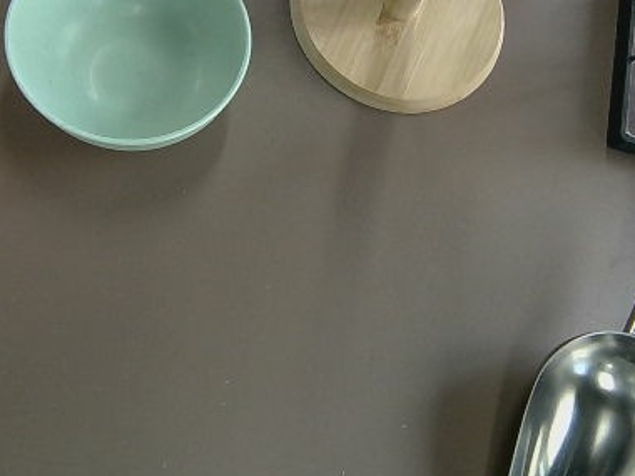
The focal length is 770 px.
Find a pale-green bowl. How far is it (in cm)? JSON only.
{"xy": [126, 37], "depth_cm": 48.1}
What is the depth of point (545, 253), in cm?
50.1
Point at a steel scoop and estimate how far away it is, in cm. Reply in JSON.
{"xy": [597, 451], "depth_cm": 44.5}
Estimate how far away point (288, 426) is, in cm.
43.6
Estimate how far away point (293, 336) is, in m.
0.453
